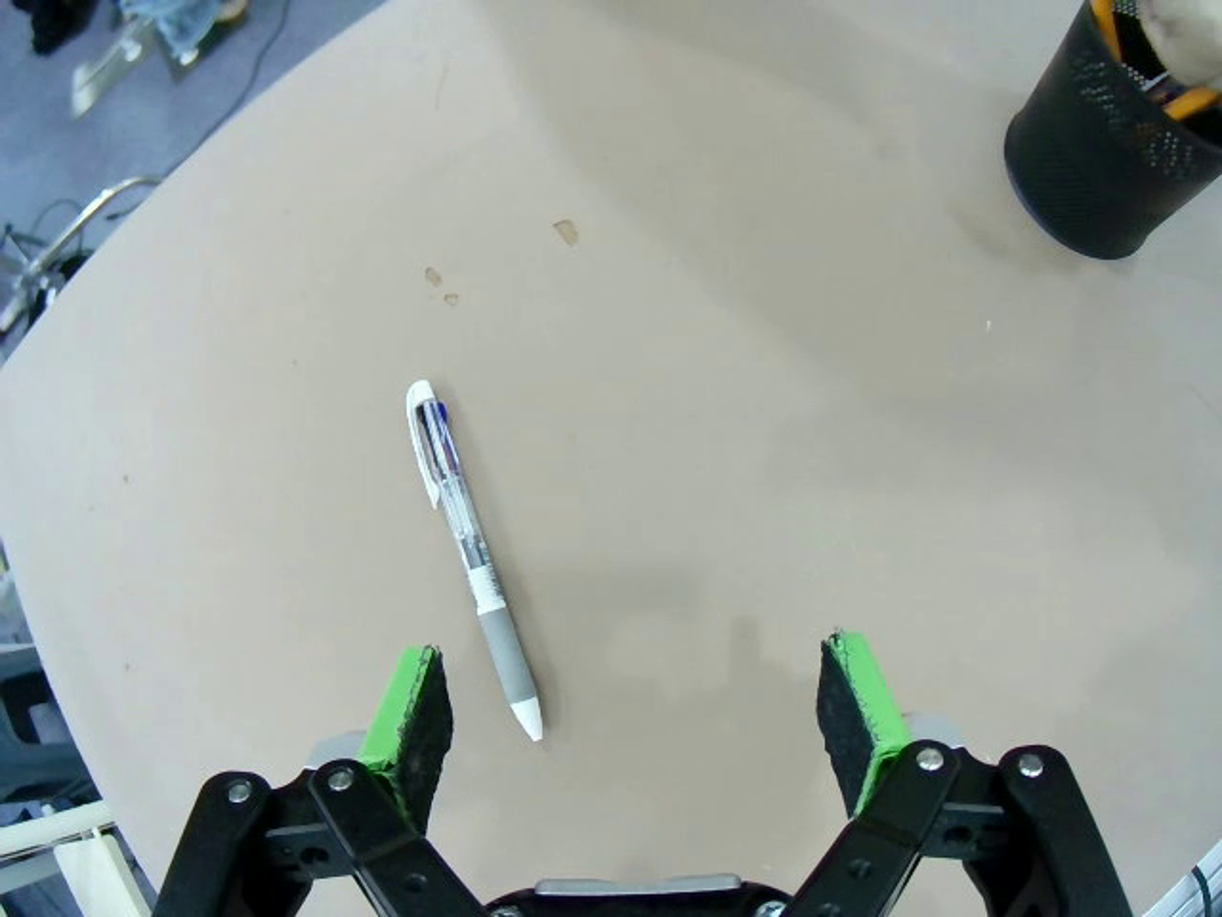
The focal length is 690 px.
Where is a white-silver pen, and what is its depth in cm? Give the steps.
Pixel: (472, 554)
Opposite edges: (414, 382), (530, 740)
Apparent size = sqrt((530 - 414)^2 + (740 - 382)^2) = 376 px
Actual size: about 14.2 cm
Depth = focal length * actual size / apparent size = 690 * 14.2 / 376 = 26.1 cm
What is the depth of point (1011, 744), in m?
0.217
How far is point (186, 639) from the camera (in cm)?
26.9
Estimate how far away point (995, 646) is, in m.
0.223
